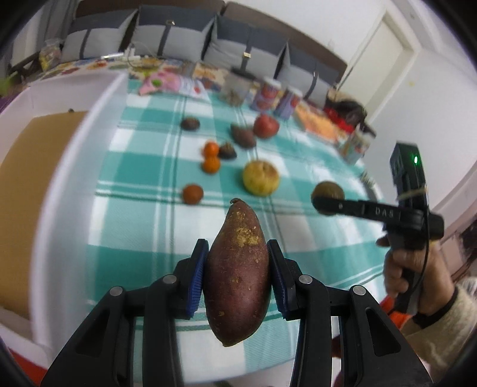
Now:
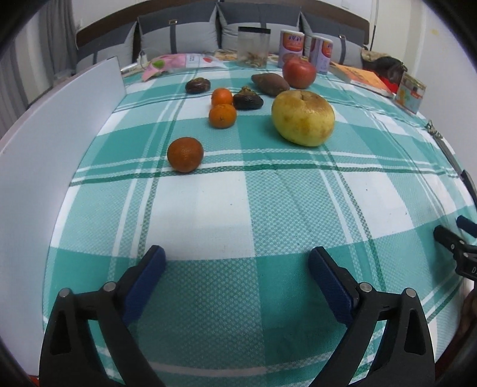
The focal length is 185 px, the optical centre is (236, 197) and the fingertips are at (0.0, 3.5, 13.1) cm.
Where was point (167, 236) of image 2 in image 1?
[187, 245]
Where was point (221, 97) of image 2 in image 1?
[212, 150]
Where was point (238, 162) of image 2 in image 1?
[220, 202]
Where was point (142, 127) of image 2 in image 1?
[152, 157]
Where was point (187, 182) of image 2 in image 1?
[193, 211]
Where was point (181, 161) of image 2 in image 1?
[193, 200]
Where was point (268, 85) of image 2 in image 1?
[242, 140]
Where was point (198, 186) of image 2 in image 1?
[200, 215]
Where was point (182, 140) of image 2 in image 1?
[193, 187]
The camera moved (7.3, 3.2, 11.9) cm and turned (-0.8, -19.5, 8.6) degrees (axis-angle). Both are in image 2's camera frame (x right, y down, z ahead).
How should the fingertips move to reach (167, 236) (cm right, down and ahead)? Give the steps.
In image 1: (187, 245)
Lens distortion: small
Corrected for the turn = (187, 245) rotated by (0.8, 19.5, -8.6) degrees = (258, 243)
Disparity in x = 258 - 167 = 91 px
Pixels from centre = 258 - 236 = 22 px
Depth = (focal length · move right - pixels from centre · move ahead) / disparity = (185 · 7.3 - 22 · 11.9) / 91 = (1350.5 - 261.8) / 91 = 1088.7 / 91 = 12.0 cm
Right of the camera ≈ -4.8 cm
Down from the camera ≈ 2.7 cm
From the fingertips = (right, down, depth) - fingertips = (-4.8, 2.7, 12.0) - (0.0, 3.5, 13.1) = (-4.8, -0.8, -1.1) cm
If I closed now, would that point be between the fingertips? maybe
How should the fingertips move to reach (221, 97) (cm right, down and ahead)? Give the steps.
In image 1: (212, 150)
Lens distortion: too large to triangulate
Depth by eye ≈ 20.4 cm
Right of the camera ≈ -1.8 cm
Down from the camera ≈ -12.4 cm
From the fingertips = (right, down, depth) - fingertips = (-1.8, -12.4, 20.4) - (0.0, 3.5, 13.1) = (-1.8, -15.9, 7.3) cm
If I closed now, would that point be between the fingertips? no
